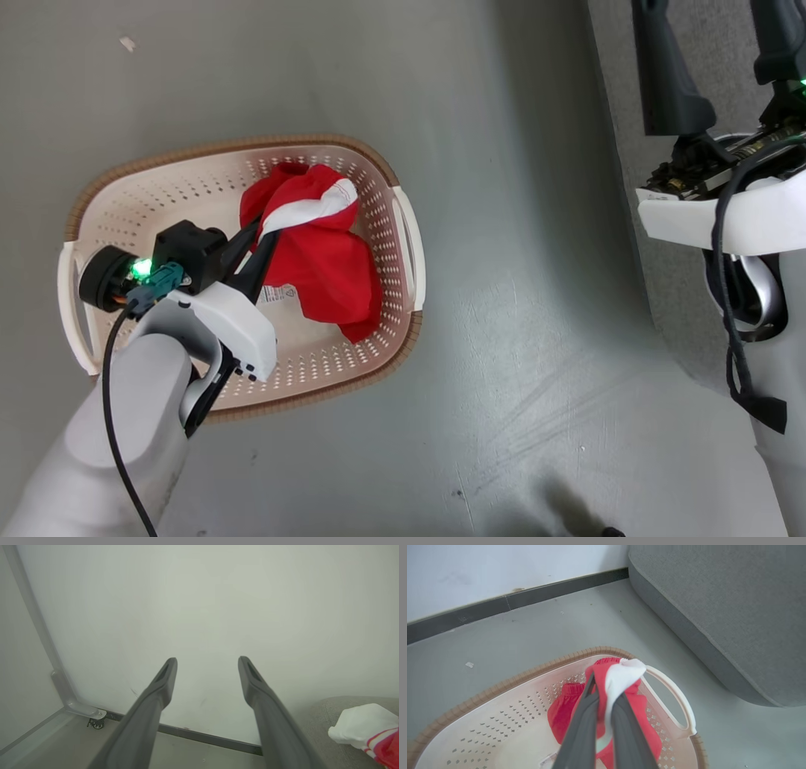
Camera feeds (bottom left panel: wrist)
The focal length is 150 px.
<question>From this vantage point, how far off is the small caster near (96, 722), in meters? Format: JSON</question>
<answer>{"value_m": 0.617}</answer>
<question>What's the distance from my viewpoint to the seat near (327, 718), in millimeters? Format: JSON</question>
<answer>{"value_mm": 264}</answer>
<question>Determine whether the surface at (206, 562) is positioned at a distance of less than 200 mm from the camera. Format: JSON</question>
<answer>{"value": false}</answer>
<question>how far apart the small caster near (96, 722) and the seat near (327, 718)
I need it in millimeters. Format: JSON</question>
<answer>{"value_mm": 753}</answer>
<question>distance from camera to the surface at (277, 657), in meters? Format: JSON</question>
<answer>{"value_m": 0.360}</answer>
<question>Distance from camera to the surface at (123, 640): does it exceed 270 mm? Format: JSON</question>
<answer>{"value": true}</answer>
